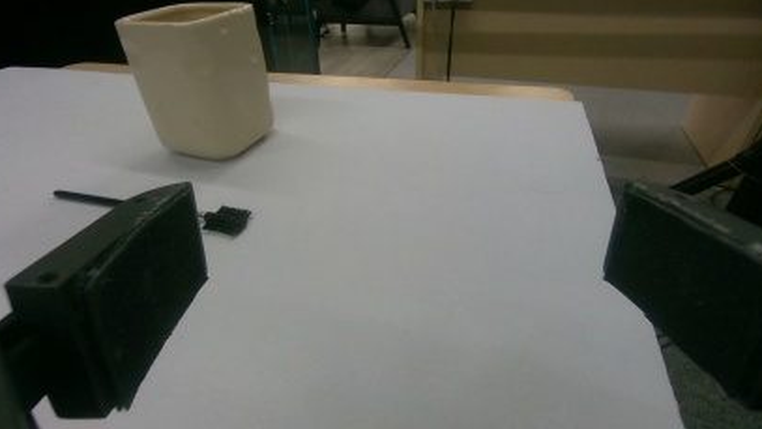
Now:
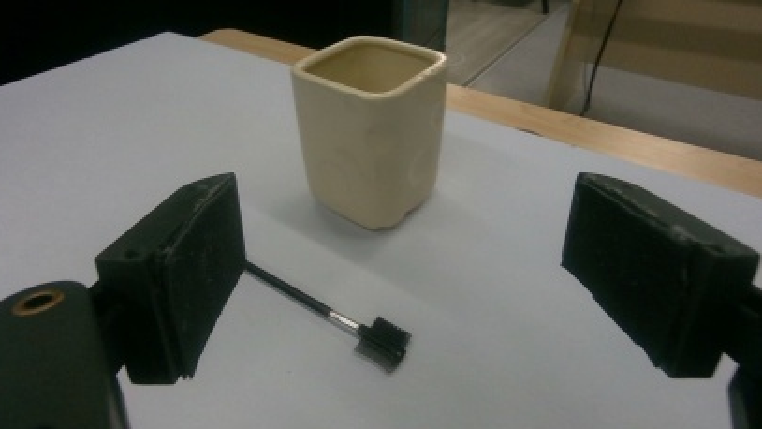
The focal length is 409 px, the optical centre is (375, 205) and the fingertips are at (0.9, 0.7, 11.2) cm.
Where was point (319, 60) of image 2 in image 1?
[144, 18]
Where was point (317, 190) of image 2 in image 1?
[167, 139]
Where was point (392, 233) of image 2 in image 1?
[238, 160]
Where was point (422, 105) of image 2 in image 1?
[236, 40]
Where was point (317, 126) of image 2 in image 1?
[149, 68]
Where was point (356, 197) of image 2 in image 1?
[198, 129]
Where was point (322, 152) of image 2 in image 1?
[160, 93]
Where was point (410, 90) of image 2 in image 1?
[218, 21]
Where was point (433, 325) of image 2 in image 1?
[272, 204]
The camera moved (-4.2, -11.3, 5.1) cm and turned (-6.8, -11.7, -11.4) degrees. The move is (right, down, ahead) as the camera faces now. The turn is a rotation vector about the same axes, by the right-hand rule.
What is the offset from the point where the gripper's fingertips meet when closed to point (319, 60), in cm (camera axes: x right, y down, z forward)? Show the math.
Match in image 1: (144, 18)
Lens distortion: small
Corrected for the turn = (144, 18) rotated by (6.8, 11.7, 11.4) degrees = (276, -60)
Shift in y = -60 - 60 = -120 px
Pixels from centre = -60 - 205 = -265 px
Depth = (focal length * move down - pixels from centre * move ahead) / shift = (409 * (-11.3) - (-265) * 5.1) / (-120) = (-4621.7 - (-1351.5)) / (-120) = -3270.2 / (-120) = 27.3 cm
Right of the camera = (x - centre x) * depth / focal length = (319 - 375) * 27.3 / 409 = -3.7 cm
Down from the camera = (y - centre y) * depth / focal length = (60 - 205) * 27.3 / 409 = -9.7 cm
From the fingertips = (right, down, depth) - fingertips = (-3.7, -9.7, 27.3) - (0.9, 0.7, 11.2) = (-4.6, -10.4, 16.1) cm
Would the fingertips close on that exact spot? no
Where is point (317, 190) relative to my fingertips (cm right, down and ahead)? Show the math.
Match in image 1: (167, 139)
Lens distortion: small
Corrected for the turn = (167, 139) rotated by (6.8, 11.7, 11.4) degrees = (279, 65)
Shift in y = 65 - 190 = -125 px
Pixels from centre = 65 - 205 = -140 px
Depth = (focal length * move down - pixels from centre * move ahead) / shift = (409 * (-11.3) - (-140) * 5.1) / (-125) = (-4621.7 - (-714)) / (-125) = -3907.7 / (-125) = 31.3 cm
Right of the camera = (x - centre x) * depth / focal length = (317 - 375) * 31.3 / 409 = -4.4 cm
Down from the camera = (y - centre y) * depth / focal length = (190 - 205) * 31.3 / 409 = -1.1 cm
From the fingertips = (right, down, depth) - fingertips = (-4.4, -1.1, 31.3) - (0.9, 0.7, 11.2) = (-5.3, -1.8, 20.1) cm
Would the fingertips close on that exact spot? no
